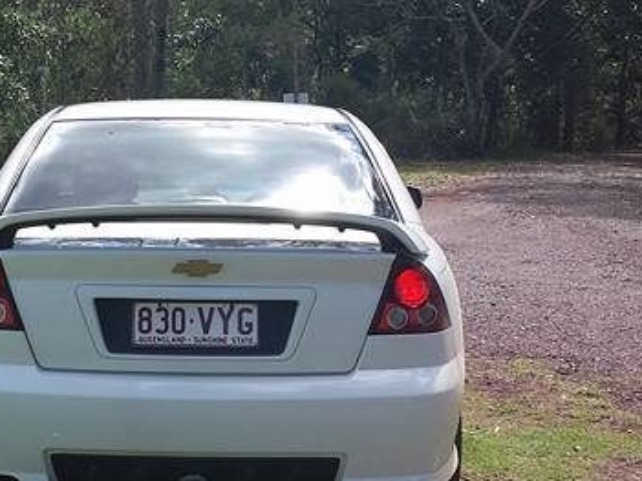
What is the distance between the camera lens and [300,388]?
13.0 ft

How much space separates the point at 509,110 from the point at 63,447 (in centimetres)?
2892

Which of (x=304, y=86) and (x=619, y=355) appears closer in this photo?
(x=619, y=355)

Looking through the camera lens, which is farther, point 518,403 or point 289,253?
point 518,403

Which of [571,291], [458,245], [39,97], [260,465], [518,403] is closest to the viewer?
[260,465]

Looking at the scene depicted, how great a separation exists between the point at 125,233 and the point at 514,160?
81.5ft

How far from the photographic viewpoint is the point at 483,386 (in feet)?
23.1

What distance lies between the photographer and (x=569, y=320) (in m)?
8.92

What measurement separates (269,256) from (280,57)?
25.2 metres

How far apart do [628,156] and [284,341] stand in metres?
28.3

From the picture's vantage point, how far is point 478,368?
7.45m

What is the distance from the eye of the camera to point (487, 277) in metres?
10.8

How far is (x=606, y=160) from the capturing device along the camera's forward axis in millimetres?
29355

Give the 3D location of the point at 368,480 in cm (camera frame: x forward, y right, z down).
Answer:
(404, 14, 71)

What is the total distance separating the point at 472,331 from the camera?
8536mm

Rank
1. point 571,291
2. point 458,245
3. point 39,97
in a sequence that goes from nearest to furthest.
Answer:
point 571,291 → point 458,245 → point 39,97

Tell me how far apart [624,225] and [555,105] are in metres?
18.4

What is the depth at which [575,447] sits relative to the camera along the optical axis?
5904 mm

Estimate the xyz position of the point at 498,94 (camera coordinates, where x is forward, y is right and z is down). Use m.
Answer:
(30.53, 3.83, -3.19)

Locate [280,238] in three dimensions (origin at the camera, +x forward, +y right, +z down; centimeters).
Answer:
(403, -12, -1)

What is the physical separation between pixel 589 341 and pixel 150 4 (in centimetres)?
2179

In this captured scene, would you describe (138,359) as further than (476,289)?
No

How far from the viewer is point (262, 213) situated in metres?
4.12
